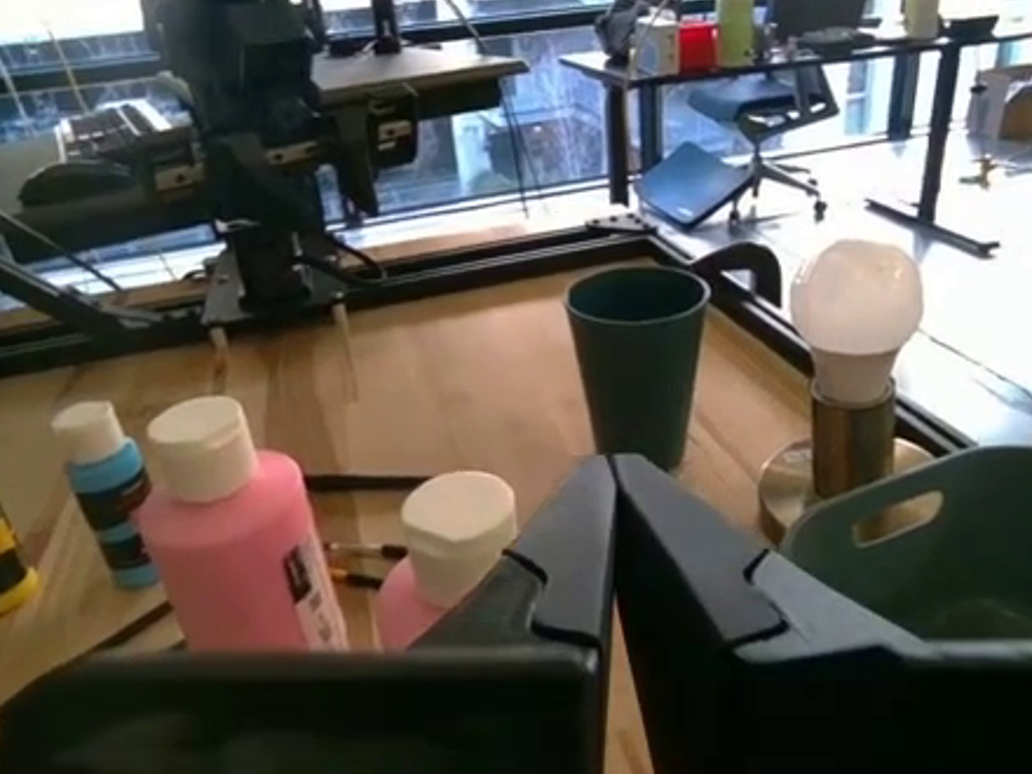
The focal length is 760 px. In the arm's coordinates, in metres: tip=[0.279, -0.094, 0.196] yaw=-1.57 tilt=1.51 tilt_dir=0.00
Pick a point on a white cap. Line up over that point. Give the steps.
White cap: at (202, 456)
Spot straight below the gripper: below the picture
Gap right in the picture ≈ -0.116 m
Gap up in the picture ≈ 0.096 m
Picture right, in the arm's axes = (cos(yaw), sin(yaw)) = (cos(-1.57), sin(-1.57)) = (0.001, -1.000)
Picture up, in the arm's axes = (-sin(yaw), cos(yaw)) = (1.000, 0.001)
Move = gap right * picture right + gap up * picture up = -0.116 * (0.001, -1.000) + 0.096 * (1.000, 0.001) = (0.096, 0.116) m
New position = tip + move = (0.279, -0.094) + (0.096, 0.116) = (0.375, 0.022) m
Distance to move = sqrt(0.096^2 + 0.116^2) = 0.151 m
Already lined up (within 0.02 m)? 0.151 >= 0.02, so no
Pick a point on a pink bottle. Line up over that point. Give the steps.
Pink bottle: at (223, 514)
Spot straight below the gripper: below the picture
Gap right in the picture ≈ -0.114 m
Gap up in the picture ≈ 0.094 m
Picture right, in the arm's axes = (cos(yaw), sin(yaw)) = (cos(-1.57), sin(-1.57)) = (0.001, -1.000)
Picture up, in the arm's axes = (-sin(yaw), cos(yaw)) = (1.000, 0.001)
Move = gap right * picture right + gap up * picture up = -0.114 * (0.001, -1.000) + 0.094 * (1.000, 0.001) = (0.094, 0.114) m
New position = tip + move = (0.279, -0.094) + (0.094, 0.114) = (0.373, 0.020) m
Distance to move = sqrt(0.094^2 + 0.114^2) = 0.148 m
Already lined up (within 0.02 m)? 0.148 >= 0.02, so no
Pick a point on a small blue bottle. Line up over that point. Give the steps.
Small blue bottle: at (104, 460)
Spot straight below the gripper: below the picture
Gap right in the picture ≈ -0.240 m
Gap up in the picture ≈ 0.222 m
Picture right, in the arm's axes = (cos(yaw), sin(yaw)) = (cos(-1.57), sin(-1.57)) = (0.001, -1.000)
Picture up, in the arm's axes = (-sin(yaw), cos(yaw)) = (1.000, 0.001)
Move = gap right * picture right + gap up * picture up = -0.240 * (0.001, -1.000) + 0.222 * (1.000, 0.001) = (0.222, 0.240) m
New position = tip + move = (0.279, -0.094) + (0.222, 0.240) = (0.501, 0.146) m
Distance to move = sqrt(0.222^2 + 0.240^2) = 0.327 m
Already lined up (within 0.02 m)? 0.327 >= 0.02, so no
